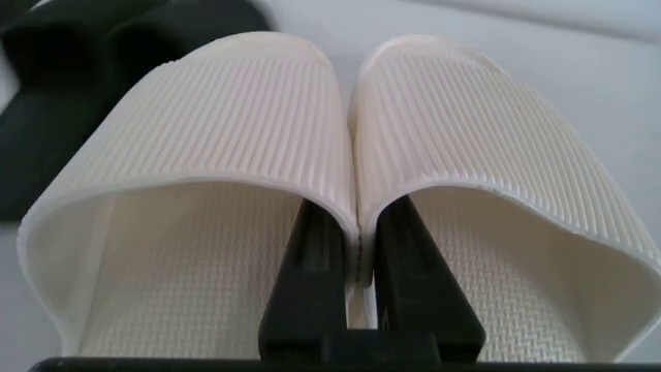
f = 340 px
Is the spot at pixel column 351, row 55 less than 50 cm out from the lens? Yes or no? yes
